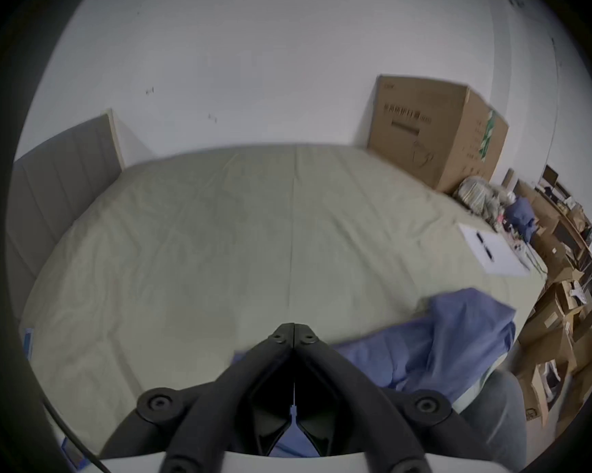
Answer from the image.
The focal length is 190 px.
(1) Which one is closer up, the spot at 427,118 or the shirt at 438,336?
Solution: shirt at 438,336
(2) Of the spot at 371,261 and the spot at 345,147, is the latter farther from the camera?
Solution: Yes
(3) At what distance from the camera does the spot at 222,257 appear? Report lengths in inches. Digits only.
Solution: 13.5
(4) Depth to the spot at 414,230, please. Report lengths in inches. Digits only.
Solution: 16.9
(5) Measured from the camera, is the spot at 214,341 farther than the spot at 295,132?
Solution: No
